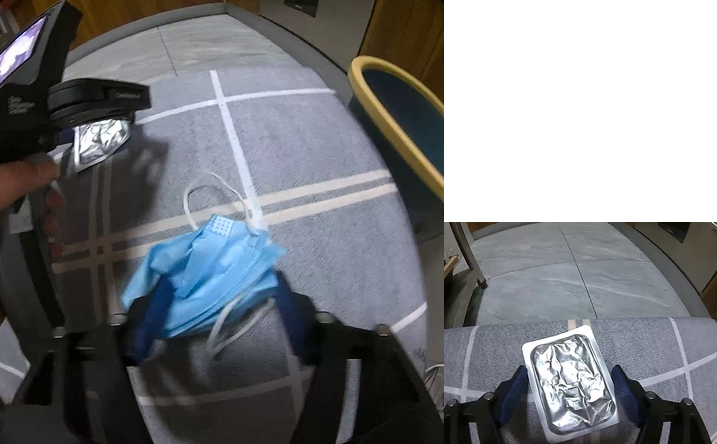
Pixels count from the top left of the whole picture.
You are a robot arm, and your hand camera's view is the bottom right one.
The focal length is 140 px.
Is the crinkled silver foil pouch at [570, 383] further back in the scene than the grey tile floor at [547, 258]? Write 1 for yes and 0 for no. 0
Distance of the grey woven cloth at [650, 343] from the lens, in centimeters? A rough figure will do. around 14 centimeters
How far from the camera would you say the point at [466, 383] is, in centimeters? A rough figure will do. around 10 centimeters
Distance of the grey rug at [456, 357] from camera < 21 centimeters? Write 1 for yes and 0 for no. 1
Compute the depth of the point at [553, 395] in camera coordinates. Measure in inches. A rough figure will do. around 4 inches
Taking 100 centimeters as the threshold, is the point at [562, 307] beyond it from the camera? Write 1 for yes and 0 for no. 0
